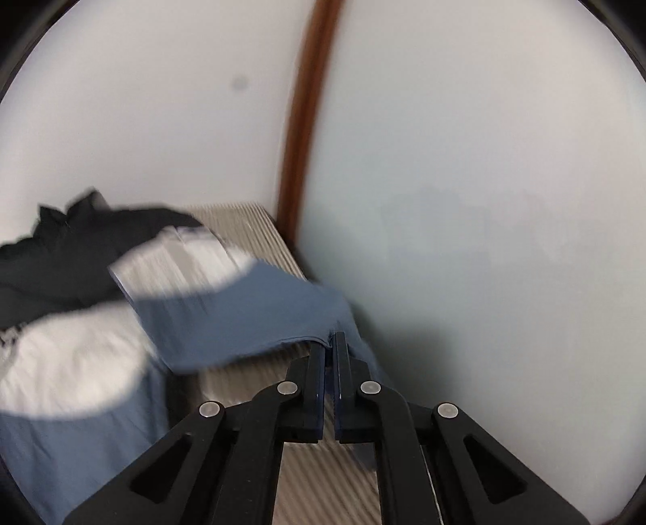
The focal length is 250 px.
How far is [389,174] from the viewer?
0.324 meters

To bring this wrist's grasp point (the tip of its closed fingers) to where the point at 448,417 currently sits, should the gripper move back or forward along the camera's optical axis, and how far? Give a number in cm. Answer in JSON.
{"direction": "back", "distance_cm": 7.1}

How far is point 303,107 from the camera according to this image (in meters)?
0.466

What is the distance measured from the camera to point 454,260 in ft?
0.824

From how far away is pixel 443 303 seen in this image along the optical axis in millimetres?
271

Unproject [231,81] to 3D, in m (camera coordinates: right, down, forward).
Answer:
(-0.201, -0.396, 0.379)

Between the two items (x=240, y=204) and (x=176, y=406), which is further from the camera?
(x=240, y=204)

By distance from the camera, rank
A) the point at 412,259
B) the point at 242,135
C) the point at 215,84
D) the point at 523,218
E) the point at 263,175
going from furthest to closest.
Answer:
the point at 263,175
the point at 242,135
the point at 215,84
the point at 412,259
the point at 523,218

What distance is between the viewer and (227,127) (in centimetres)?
44.2

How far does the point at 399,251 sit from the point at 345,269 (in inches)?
5.20

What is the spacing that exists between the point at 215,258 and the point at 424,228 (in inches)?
11.18

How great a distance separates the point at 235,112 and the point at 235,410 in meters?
0.554

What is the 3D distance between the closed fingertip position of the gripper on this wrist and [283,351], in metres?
0.147

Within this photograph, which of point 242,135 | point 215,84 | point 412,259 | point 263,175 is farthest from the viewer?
point 263,175

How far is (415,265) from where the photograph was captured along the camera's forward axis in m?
0.305

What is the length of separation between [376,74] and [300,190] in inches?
12.52

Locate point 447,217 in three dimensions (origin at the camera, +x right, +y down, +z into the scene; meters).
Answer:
(0.133, -0.062, 0.253)

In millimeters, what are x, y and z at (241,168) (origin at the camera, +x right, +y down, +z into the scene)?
(-199, -239, 514)

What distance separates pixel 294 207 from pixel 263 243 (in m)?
0.173

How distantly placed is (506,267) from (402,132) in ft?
0.715

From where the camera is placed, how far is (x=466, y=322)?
242 mm

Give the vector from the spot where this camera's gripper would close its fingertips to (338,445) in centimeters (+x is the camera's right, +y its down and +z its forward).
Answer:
(0.9, 12.2, 6.2)

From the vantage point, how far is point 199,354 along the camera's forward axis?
0.210 m

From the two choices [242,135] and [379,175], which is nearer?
[379,175]

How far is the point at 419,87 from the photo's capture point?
0.244 metres

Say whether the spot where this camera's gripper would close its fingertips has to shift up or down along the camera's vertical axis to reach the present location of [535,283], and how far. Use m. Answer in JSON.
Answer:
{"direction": "up", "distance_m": 0.027}

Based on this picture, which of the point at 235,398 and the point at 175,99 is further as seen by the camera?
the point at 175,99
